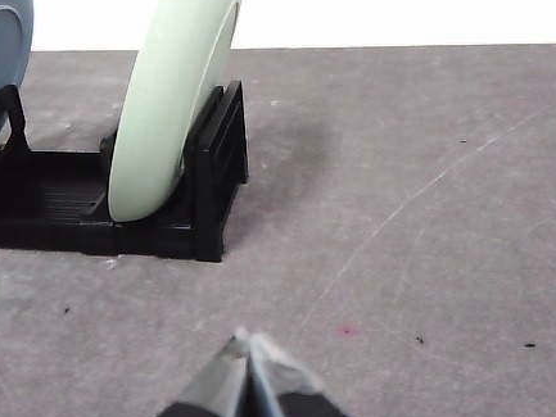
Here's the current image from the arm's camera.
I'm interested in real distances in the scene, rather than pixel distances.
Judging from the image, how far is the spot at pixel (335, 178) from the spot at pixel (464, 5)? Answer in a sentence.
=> distance from the spot at pixel (335, 178) to the spot at pixel (464, 5) is roughly 382mm
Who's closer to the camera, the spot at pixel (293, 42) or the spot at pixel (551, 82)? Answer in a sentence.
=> Measured from the camera, the closer of the spot at pixel (293, 42) and the spot at pixel (551, 82) is the spot at pixel (551, 82).
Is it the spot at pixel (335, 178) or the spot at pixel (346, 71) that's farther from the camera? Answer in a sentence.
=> Of the spot at pixel (335, 178) and the spot at pixel (346, 71), the more remote from the camera is the spot at pixel (346, 71).
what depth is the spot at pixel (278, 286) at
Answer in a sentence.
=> The image puts the spot at pixel (278, 286) at a depth of 339mm.
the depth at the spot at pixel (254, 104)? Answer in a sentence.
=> The range from the camera to the spot at pixel (254, 104) is 588mm.
